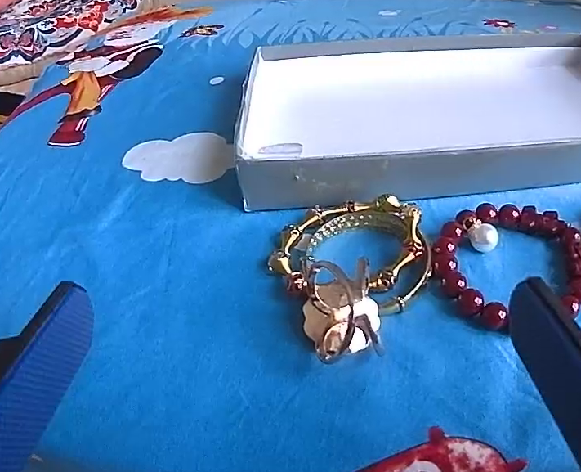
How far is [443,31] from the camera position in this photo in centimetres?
47.4

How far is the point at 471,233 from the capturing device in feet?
0.765

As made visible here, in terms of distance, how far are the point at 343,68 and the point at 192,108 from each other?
0.405 feet

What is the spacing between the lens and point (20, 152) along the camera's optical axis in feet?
1.151

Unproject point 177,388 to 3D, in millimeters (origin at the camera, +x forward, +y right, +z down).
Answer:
(193, -45, 62)

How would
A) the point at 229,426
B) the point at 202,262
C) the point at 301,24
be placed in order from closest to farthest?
1. the point at 229,426
2. the point at 202,262
3. the point at 301,24

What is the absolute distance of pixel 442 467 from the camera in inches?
6.26

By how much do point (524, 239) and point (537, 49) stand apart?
0.229 metres

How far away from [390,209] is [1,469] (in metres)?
0.209

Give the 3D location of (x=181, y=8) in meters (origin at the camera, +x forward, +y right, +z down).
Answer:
(0.588, -0.143, -0.286)

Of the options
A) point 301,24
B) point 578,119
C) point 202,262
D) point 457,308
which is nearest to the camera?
point 457,308

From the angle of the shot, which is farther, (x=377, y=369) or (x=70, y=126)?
(x=70, y=126)

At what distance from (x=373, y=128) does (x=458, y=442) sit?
22.0 cm

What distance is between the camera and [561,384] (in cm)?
8.5

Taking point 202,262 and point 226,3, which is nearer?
point 202,262

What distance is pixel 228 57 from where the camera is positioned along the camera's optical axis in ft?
1.480

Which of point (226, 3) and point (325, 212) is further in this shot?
point (226, 3)

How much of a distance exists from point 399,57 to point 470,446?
1.015 ft

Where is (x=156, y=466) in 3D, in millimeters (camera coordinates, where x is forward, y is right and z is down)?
(170, -49, 87)

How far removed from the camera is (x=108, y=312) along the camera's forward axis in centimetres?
22.6

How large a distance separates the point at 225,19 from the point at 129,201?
33.2 cm

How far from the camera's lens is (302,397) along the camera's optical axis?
18.7 cm

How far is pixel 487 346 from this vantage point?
0.193 m
